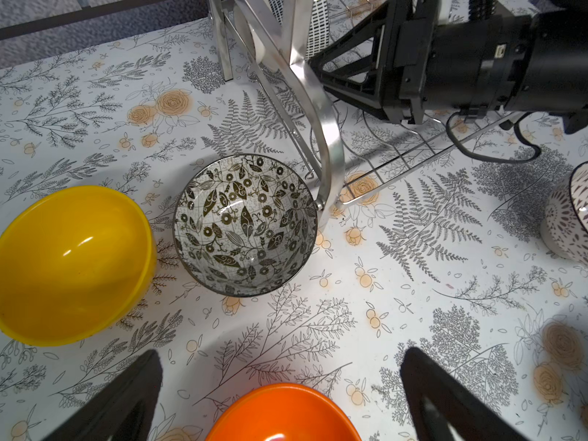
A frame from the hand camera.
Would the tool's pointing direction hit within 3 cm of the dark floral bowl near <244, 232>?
No.
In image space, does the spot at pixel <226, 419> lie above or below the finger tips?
Below.
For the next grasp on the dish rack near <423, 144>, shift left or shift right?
Right.
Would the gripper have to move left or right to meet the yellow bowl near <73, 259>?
Left.
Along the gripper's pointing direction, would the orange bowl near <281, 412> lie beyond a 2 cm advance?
Yes.
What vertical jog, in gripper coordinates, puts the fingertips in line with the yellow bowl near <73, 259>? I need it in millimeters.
41 mm down.
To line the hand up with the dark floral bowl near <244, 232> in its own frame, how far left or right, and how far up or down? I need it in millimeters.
35 mm to the left, 36 mm down.
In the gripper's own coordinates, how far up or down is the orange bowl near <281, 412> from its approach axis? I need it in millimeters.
116 mm down.
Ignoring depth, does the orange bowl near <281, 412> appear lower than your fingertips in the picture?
Yes.
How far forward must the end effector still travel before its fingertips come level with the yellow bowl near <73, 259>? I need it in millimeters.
Approx. 118 mm.
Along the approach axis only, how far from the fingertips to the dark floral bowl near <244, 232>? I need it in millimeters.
Approx. 156 mm.
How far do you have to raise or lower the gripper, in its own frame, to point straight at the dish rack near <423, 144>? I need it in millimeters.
24 mm up.
